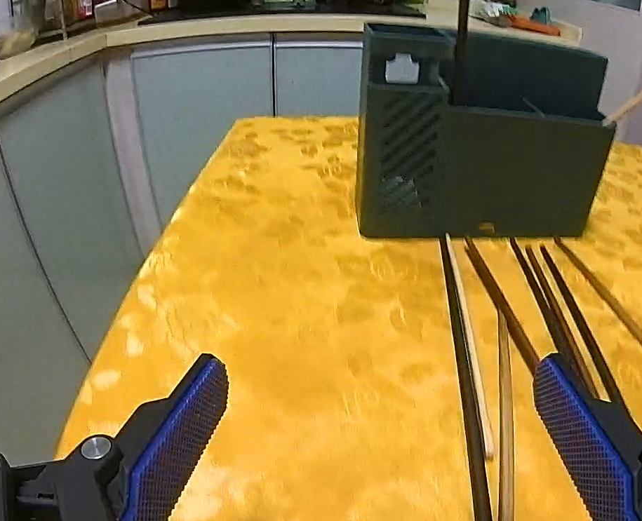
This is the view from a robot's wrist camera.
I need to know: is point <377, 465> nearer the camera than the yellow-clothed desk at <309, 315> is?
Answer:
yes
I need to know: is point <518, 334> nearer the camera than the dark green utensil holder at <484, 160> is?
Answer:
yes
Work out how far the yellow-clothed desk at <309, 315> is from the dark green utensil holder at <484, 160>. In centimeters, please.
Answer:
17.2
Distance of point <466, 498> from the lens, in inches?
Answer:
6.9
